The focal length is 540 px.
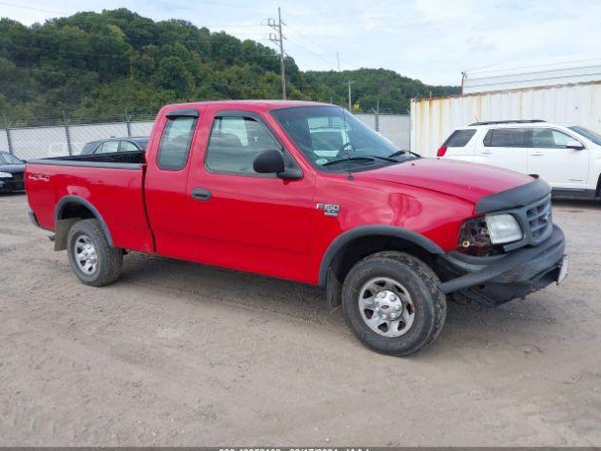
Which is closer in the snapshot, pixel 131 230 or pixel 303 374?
pixel 303 374

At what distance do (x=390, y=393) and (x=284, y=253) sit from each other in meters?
1.42

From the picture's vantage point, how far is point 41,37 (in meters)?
46.6

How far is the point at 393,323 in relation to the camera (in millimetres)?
4006

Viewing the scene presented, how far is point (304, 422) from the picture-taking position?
3.27 metres

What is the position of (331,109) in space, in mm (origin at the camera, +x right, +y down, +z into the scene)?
(300, -1102, 5150)

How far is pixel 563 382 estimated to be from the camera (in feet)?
11.8

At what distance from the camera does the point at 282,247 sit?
4.40 m

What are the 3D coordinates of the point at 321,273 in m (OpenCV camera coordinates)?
(0.16, 0.37, 4.22)

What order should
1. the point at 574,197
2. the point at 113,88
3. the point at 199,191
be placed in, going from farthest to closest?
the point at 113,88 → the point at 574,197 → the point at 199,191

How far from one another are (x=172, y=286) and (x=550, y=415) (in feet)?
13.3

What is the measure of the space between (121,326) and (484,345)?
10.2 ft

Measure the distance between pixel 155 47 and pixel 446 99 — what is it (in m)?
39.1

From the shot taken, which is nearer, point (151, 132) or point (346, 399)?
point (346, 399)

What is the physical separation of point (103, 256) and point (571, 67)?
1541cm

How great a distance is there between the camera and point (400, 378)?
3748 mm

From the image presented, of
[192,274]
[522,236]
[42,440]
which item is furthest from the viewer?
[192,274]

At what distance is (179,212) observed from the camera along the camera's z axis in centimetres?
498

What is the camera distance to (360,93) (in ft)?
159

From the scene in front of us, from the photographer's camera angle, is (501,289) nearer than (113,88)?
Yes

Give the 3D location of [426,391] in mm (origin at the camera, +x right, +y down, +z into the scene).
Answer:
(830, 1093, 3567)

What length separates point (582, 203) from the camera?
35.6 ft

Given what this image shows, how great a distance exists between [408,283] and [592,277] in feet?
9.73
